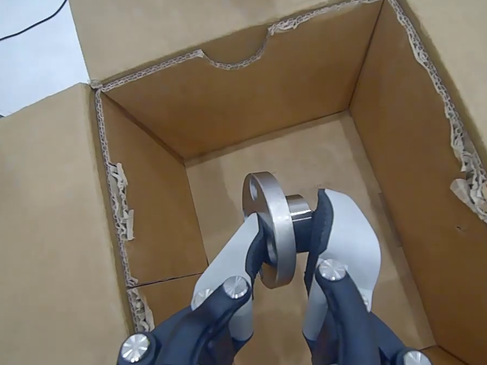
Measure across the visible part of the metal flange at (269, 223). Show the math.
True size: about 5.3 cm
Endpoints: (256, 173), (286, 284)
Size in pixels = sqrt((286 - 256)^2 + (284 - 173)^2) = 115 px
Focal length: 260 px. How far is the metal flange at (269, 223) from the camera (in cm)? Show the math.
Depth = focal length * true size / size in pixels = 260 * 5.3 / 115 = 12.0 cm
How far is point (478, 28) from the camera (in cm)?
14.9
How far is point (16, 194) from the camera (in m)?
0.17
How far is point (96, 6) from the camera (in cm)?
17.9
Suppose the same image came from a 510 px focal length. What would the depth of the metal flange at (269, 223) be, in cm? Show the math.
Depth = focal length * true size / size in pixels = 510 * 5.3 / 115 = 23.5 cm
